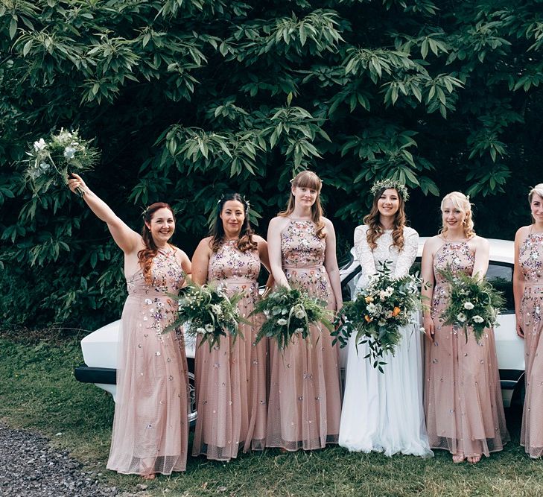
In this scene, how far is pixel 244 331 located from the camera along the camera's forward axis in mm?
5277

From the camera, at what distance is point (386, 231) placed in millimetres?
5402

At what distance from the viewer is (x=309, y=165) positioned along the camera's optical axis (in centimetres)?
722

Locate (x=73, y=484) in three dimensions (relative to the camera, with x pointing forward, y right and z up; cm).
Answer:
(481, -147, -175)

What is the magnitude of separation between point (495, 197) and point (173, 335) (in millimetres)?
4794

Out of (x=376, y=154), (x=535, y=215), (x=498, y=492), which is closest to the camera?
(x=498, y=492)

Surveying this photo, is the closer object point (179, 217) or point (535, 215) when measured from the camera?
point (535, 215)

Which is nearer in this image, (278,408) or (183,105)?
(278,408)

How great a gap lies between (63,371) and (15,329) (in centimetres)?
202

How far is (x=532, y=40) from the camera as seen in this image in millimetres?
7398

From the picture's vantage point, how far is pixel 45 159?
4.71m

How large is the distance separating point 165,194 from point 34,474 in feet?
11.8

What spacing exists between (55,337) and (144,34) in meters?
4.57

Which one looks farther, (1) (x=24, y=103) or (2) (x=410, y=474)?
(1) (x=24, y=103)

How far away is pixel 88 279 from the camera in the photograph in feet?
27.8

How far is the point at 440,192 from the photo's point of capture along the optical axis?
27.3 feet

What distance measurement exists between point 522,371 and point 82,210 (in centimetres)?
570

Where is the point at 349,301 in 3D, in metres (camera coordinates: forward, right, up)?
(5.28, 0.64, -0.43)

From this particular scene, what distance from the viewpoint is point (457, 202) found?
16.7ft

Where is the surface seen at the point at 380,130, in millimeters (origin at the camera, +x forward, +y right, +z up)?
(7223, 1219, 1319)

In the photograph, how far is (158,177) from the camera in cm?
737

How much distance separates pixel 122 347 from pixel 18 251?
3964 mm

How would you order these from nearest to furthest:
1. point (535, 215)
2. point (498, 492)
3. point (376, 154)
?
point (498, 492)
point (535, 215)
point (376, 154)
